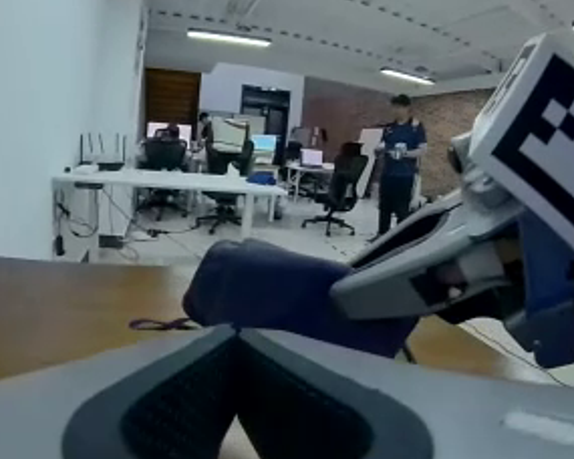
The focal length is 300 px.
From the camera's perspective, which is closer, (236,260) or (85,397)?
(85,397)

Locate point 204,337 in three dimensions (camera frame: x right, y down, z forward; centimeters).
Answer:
(-2.8, 3.9, 10.3)

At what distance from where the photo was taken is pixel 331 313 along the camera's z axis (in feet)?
0.682

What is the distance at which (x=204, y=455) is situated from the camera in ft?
0.301

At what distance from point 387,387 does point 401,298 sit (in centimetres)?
10.4

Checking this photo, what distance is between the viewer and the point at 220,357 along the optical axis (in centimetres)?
10.1

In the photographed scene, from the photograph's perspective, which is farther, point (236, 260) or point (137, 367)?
point (236, 260)

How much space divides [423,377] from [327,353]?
0.030 metres

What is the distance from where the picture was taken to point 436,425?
5.8 centimetres

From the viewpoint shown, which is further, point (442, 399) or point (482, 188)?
point (482, 188)

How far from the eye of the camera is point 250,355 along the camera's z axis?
0.103 meters

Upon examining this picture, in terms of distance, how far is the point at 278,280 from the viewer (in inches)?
8.24

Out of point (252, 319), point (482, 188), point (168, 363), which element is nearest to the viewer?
point (168, 363)

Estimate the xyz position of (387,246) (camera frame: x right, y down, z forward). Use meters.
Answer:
(0.074, 0.013, 0.225)

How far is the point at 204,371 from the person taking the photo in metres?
0.093

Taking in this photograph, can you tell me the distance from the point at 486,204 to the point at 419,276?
0.051 m

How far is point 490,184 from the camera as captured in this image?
14.5 centimetres

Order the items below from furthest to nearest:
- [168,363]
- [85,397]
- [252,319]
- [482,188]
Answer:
[252,319] > [482,188] > [168,363] > [85,397]

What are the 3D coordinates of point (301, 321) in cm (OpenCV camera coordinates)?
(1.0, 6.2, 20.8)

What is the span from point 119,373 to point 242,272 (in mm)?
139

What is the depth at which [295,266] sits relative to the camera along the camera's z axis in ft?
0.691

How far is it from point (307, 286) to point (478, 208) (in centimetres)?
11.5

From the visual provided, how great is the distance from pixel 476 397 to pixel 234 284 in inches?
6.53
